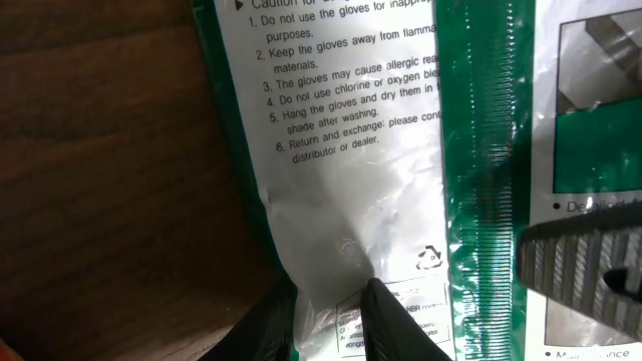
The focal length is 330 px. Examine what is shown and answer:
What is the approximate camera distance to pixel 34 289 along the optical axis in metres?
0.08

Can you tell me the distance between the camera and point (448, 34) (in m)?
0.08

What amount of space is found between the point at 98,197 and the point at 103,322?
0.03 meters

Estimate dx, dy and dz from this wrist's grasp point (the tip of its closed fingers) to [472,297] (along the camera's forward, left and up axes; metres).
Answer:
(0.005, -0.048, -0.002)

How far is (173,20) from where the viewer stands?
3.02 inches

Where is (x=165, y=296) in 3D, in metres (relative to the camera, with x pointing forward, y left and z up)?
(0.087, 0.042, -0.031)

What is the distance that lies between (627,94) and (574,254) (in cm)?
5.7

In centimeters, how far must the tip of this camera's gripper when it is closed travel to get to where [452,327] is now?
4.5

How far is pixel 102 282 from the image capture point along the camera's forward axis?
0.08 metres

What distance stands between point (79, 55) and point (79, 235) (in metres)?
0.04

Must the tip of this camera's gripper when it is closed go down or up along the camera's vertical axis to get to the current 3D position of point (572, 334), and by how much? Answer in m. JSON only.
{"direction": "down", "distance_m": 0.018}

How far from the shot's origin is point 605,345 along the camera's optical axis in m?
0.12

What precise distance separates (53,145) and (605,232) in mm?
121

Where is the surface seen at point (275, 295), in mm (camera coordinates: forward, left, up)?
(83, 12, -29)

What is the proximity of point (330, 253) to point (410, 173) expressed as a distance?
0.102 ft

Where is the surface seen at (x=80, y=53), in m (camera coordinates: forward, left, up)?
(0.073, 0.055, 0.029)

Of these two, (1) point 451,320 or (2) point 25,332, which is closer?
(2) point 25,332

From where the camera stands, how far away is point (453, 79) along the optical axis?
86mm

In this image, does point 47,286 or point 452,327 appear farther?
point 452,327

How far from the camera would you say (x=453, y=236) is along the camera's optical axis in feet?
0.32

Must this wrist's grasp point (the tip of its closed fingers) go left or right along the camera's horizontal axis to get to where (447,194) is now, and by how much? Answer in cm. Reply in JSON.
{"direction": "right", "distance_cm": 3.7}

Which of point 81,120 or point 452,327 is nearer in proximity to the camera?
point 81,120

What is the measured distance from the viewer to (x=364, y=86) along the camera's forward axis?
83 millimetres

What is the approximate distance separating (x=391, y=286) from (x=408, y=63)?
6.3 centimetres

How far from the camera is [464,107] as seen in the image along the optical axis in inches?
3.49
